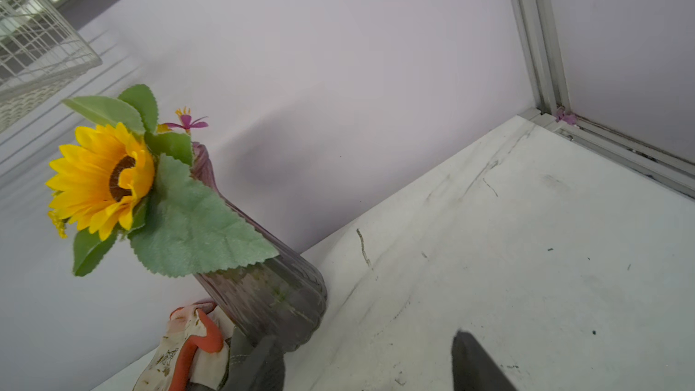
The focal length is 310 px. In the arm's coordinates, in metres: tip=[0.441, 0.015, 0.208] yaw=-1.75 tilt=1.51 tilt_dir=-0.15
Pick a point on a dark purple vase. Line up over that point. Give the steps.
Dark purple vase: at (271, 296)
Where the gripper would land: below the picture
Gap right in the picture ≈ -0.163 m
Gap up in the picture ≈ 0.156 m
Picture right, in the arm's axes = (cos(yaw), sin(yaw)) = (cos(-1.75), sin(-1.75)) = (-0.178, -0.984)
Picture up, in the arm's axes = (-sin(yaw), cos(yaw)) = (0.984, -0.178)
Move = gap right × picture right + gap up × picture up = -0.163 × (-0.178, -0.984) + 0.156 × (0.984, -0.178) = (0.183, 0.133) m
Goal = tip + move = (0.441, 0.015) + (0.183, 0.133) = (0.624, 0.148) m
Distance to move = √(0.183² + 0.133²) = 0.226 m
Lined up before the move (within 0.02 m)? 0.226 ≥ 0.02, so no
